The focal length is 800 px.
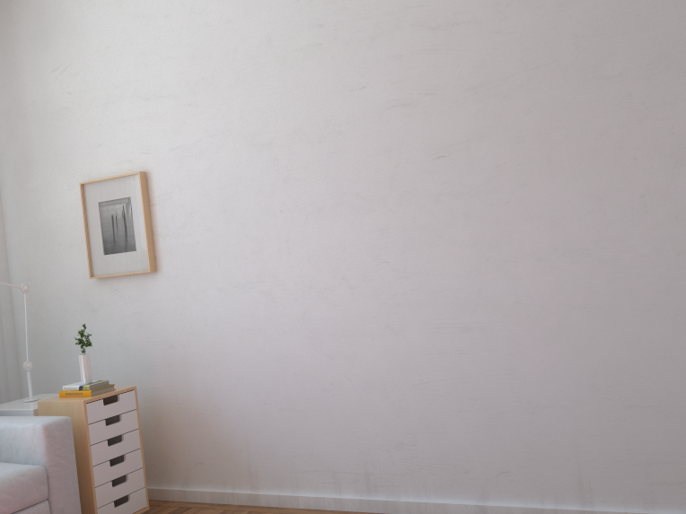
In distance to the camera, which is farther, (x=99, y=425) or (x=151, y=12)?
(x=151, y=12)

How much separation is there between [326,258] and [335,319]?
0.93ft

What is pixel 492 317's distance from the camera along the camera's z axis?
333 centimetres

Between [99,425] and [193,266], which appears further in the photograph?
[193,266]

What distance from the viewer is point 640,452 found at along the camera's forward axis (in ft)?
10.1

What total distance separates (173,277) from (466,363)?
5.26 ft

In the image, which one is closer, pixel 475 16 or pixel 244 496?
pixel 475 16

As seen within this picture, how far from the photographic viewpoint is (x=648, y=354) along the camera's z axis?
305cm

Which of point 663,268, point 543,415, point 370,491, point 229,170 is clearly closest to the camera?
point 663,268

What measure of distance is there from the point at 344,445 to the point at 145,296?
1.34 m

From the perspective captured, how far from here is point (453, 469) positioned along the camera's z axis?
344 cm

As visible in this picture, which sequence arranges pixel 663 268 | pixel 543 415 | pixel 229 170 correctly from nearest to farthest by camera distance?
pixel 663 268 < pixel 543 415 < pixel 229 170

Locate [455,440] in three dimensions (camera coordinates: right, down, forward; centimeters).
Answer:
(48, 79, 343)

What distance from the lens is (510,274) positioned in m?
3.28

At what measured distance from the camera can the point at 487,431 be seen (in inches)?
132

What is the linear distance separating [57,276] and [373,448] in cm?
209

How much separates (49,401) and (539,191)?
2421 millimetres

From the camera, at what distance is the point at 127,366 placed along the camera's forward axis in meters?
4.28

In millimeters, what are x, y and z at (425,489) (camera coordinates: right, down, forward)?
(360, 1020, 3509)

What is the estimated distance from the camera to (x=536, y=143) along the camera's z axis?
3.20 m

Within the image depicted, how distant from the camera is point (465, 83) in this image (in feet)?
10.9

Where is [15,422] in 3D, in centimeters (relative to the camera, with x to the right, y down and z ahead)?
(-144, 73, 350)

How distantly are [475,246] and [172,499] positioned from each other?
2106 millimetres
